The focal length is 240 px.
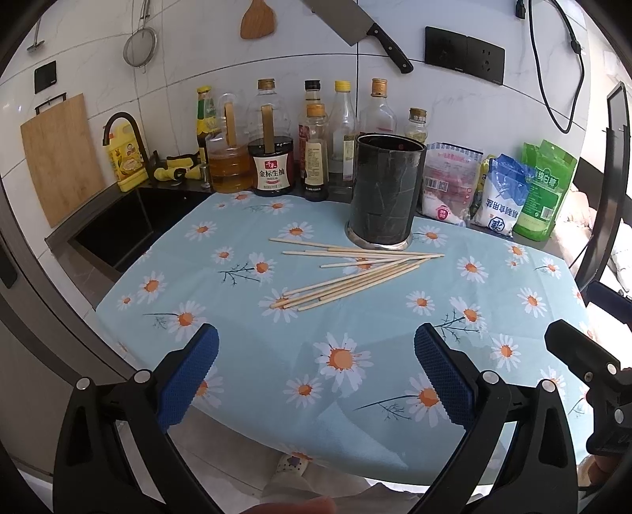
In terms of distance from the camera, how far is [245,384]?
224 millimetres

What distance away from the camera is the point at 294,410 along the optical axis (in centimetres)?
20.4

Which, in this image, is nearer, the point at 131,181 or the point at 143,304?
the point at 143,304

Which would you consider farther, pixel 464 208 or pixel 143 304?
pixel 464 208

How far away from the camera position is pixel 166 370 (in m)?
0.069

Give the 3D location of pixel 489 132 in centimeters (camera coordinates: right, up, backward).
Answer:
(37.1, 26.5, -37.0)

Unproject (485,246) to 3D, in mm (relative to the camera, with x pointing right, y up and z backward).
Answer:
(328, 20, -387)

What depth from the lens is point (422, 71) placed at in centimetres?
34.8

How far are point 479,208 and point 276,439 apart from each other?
529mm

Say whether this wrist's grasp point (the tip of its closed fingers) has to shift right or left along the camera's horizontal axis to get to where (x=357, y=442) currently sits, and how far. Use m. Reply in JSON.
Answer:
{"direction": "right", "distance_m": 0.040}

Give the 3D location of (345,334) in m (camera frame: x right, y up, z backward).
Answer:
(0.035, -0.089, -0.270)

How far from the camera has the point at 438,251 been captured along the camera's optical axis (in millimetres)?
378

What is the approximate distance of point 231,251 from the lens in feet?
1.266

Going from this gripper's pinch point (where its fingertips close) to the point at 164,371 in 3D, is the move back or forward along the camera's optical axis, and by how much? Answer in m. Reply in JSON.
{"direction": "back", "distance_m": 0.063}

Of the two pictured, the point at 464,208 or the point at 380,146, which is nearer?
the point at 380,146

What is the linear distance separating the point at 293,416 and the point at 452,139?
55.9 cm

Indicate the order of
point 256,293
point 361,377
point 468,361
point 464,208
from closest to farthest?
point 468,361
point 361,377
point 256,293
point 464,208

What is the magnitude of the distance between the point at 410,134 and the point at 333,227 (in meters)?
0.241

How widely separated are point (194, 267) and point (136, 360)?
17.6 cm

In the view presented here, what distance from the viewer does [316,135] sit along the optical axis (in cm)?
42.0

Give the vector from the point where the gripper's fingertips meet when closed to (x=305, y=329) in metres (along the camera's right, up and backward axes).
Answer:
(-0.012, -0.050, -0.146)

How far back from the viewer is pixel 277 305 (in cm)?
30.2

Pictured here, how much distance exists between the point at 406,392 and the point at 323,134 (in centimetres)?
43.2

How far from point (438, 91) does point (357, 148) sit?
0.893ft

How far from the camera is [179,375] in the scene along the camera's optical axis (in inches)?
2.77

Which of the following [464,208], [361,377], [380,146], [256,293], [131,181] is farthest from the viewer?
[131,181]

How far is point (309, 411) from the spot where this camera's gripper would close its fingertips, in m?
0.136
